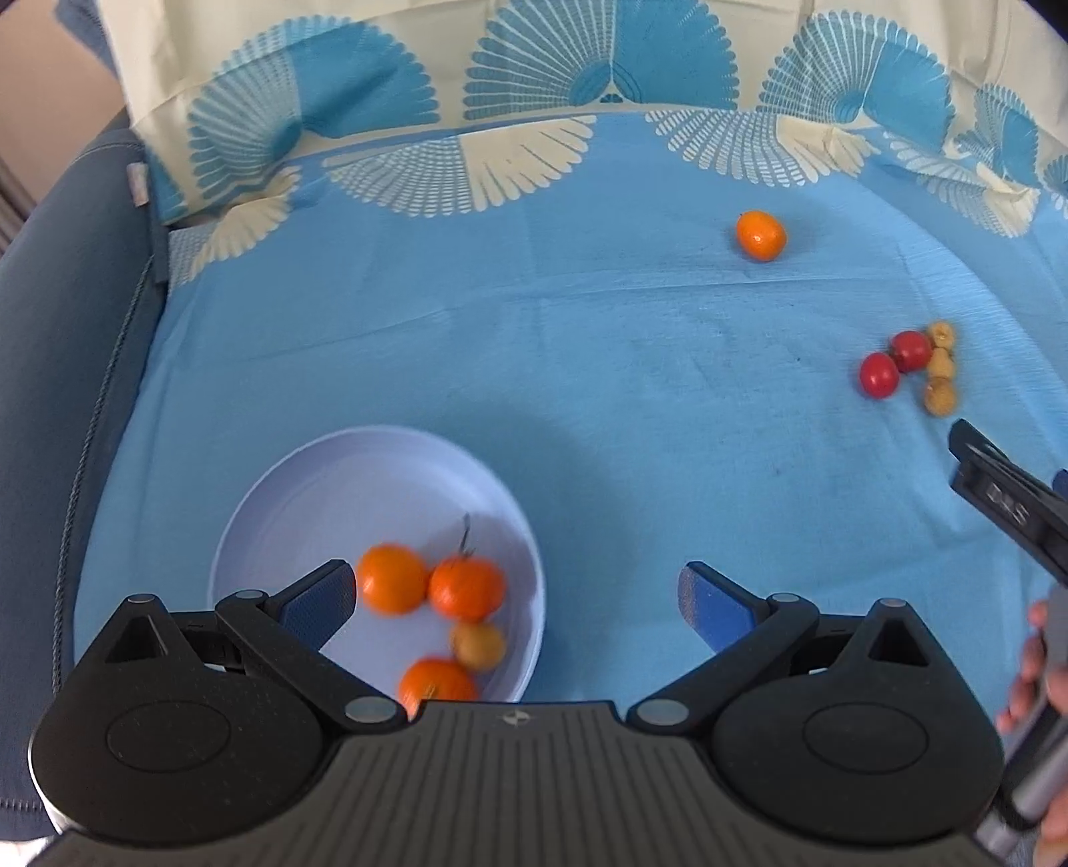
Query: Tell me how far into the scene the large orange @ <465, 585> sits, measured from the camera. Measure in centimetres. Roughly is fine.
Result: 23 centimeters
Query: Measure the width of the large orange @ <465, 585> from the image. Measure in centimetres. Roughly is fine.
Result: 4 centimeters
